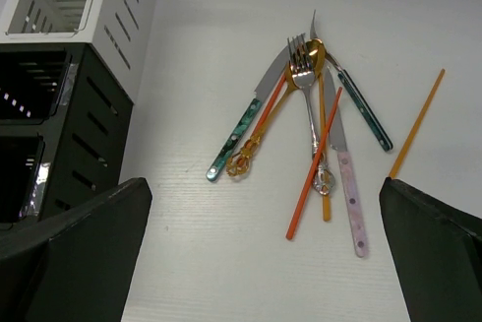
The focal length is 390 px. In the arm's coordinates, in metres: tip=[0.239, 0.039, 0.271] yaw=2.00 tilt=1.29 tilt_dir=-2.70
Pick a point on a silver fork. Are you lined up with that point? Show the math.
Silver fork: pixel (301, 65)
Spot straight below the gripper: (279, 266)
Error right in the picture ≈ 0.032 m
Error up in the picture ≈ 0.237 m
Picture right, in the arm's axes = (cos(yaw), sin(yaw)) = (cos(2.00), sin(2.00)) = (-0.416, 0.909)
Picture up, in the arm's axes = (-sin(yaw), cos(yaw)) = (-0.909, -0.416)
Move = error right × picture right + error up × picture up = 0.032 × (-0.416, 0.909) + 0.237 × (-0.909, -0.416) = (-0.229, -0.070) m
New position = tip + move = (0.239, 0.039) + (-0.229, -0.070) = (0.010, -0.031) m
Length of the move = √((-0.229)² + (-0.070)²) = 0.239 m
Lined up (within 0.02 m)? 0.239 ≥ 0.02, so no
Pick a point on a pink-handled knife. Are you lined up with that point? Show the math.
Pink-handled knife: pixel (336, 134)
Spot straight below the gripper: (279, 266)
Error right in the picture ≈ 0.069 m
Error up in the picture ≈ 0.146 m
Picture right, in the arm's axes = (cos(yaw), sin(yaw)) = (cos(2.00), sin(2.00)) = (-0.416, 0.909)
Picture up, in the arm's axes = (-sin(yaw), cos(yaw)) = (-0.909, -0.416)
Move = error right × picture right + error up × picture up = 0.069 × (-0.416, 0.909) + 0.146 × (-0.909, -0.416) = (-0.161, 0.002) m
New position = tip + move = (0.239, 0.039) + (-0.161, 0.002) = (0.078, 0.041) m
Length of the move = √((-0.161)² + 0.002²) = 0.161 m
Lined up (within 0.02 m)? 0.161 ≥ 0.02, so no
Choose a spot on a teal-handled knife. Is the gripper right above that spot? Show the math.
Teal-handled knife: pixel (271, 77)
Spot straight below the gripper: (279, 266)
Error right in the picture ≈ -0.007 m
Error up in the picture ≈ 0.228 m
Picture right, in the arm's axes = (cos(yaw), sin(yaw)) = (cos(2.00), sin(2.00)) = (-0.416, 0.909)
Picture up, in the arm's axes = (-sin(yaw), cos(yaw)) = (-0.909, -0.416)
Move = error right × picture right + error up × picture up = -0.007 × (-0.416, 0.909) + 0.228 × (-0.909, -0.416) = (-0.204, -0.101) m
New position = tip + move = (0.239, 0.039) + (-0.204, -0.101) = (0.035, -0.062) m
Length of the move = √((-0.204)² + (-0.101)²) = 0.228 m
Lined up (within 0.02 m)? 0.228 ≥ 0.02, so no
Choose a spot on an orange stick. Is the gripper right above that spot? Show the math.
Orange stick: pixel (334, 108)
Spot straight below the gripper: (279, 266)
Error right in the picture ≈ 0.069 m
Error up in the picture ≈ 0.177 m
Picture right, in the arm's axes = (cos(yaw), sin(yaw)) = (cos(2.00), sin(2.00)) = (-0.416, 0.909)
Picture up, in the arm's axes = (-sin(yaw), cos(yaw)) = (-0.909, -0.416)
Move = error right × picture right + error up × picture up = 0.069 × (-0.416, 0.909) + 0.177 × (-0.909, -0.416) = (-0.190, -0.011) m
New position = tip + move = (0.239, 0.039) + (-0.190, -0.011) = (0.049, 0.028) m
Length of the move = √((-0.190)² + (-0.011)²) = 0.190 m
Lined up (within 0.02 m)? 0.190 ≥ 0.02, so no
